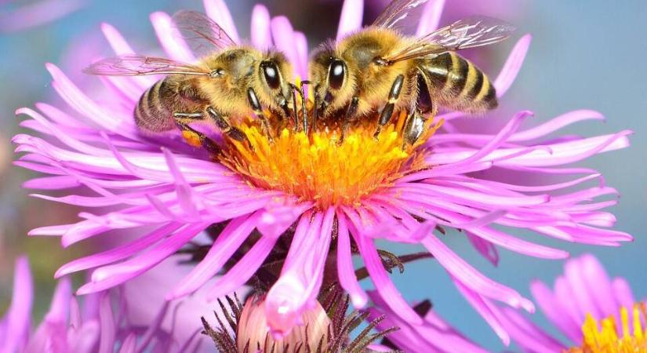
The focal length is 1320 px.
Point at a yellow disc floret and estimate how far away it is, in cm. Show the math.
Pixel: (324, 160)
Edges: (222, 161), (421, 158)
Size in the image = sqrt((421 - 222)^2 + (161 - 158)^2) = 199 px
Real size: about 1.3 cm
Distance = focal length * real size / size in the image = 1320 * 1.3 / 199 = 8.6 cm
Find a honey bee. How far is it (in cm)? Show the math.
Pixel: (206, 83)
Edges: (84, 70), (291, 86)
Size in the image = sqrt((291 - 84)^2 + (86 - 70)^2) = 208 px
Real size: about 1.4 cm
Distance = focal length * real size / size in the image = 1320 * 1.4 / 208 = 8.9 cm
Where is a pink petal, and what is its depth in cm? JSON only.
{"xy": [139, 261], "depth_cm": 7.6}
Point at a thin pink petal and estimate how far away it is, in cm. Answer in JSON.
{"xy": [348, 265], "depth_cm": 7.6}
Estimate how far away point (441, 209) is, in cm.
8.3
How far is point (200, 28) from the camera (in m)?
0.098
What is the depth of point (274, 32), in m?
0.105
